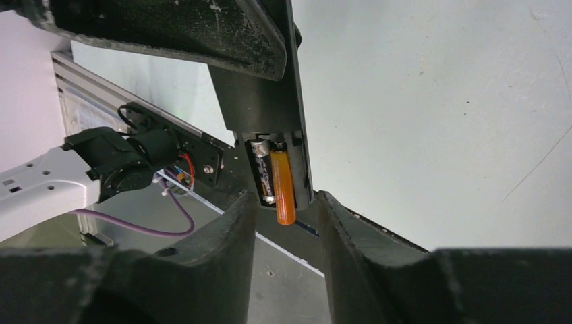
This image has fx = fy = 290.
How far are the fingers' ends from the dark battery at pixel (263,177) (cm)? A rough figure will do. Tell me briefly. Distance from the claw tips to the dark battery at pixel (263,177) is estimated at 2cm.
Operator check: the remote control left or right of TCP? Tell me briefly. To bring the tool in line with the remote control, nudge it left.
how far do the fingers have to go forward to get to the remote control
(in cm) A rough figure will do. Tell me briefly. Depth-wise, along the approach, the remote control lies in front of the fingers by 2cm.
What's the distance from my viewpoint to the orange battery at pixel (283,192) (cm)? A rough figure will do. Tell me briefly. Relative to the camera, the orange battery at pixel (283,192) sits at a depth of 15cm.
